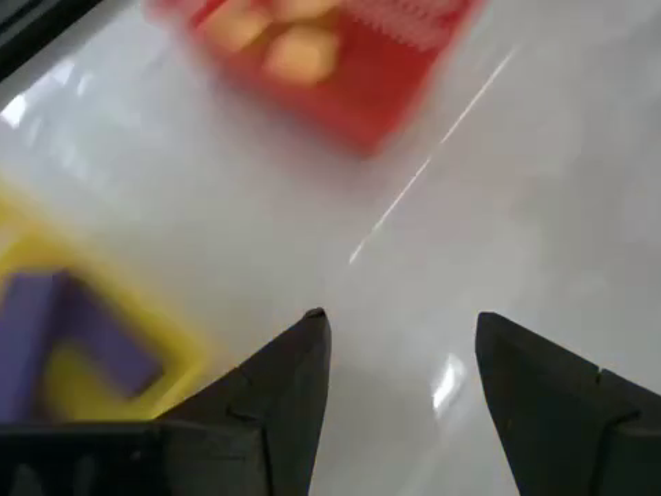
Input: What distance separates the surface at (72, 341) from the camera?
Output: 22.1 centimeters
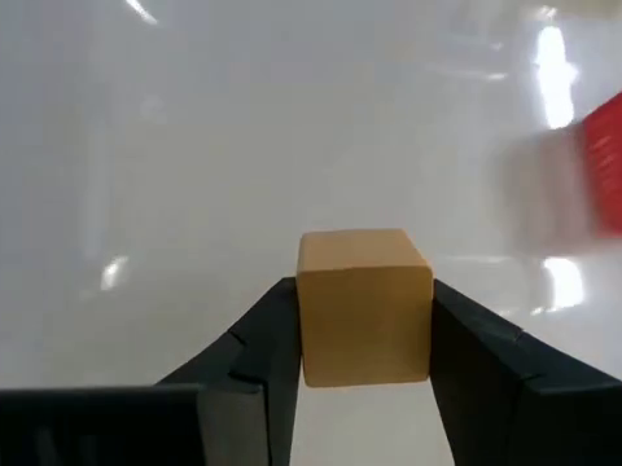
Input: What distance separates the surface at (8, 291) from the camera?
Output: 17.5 centimeters
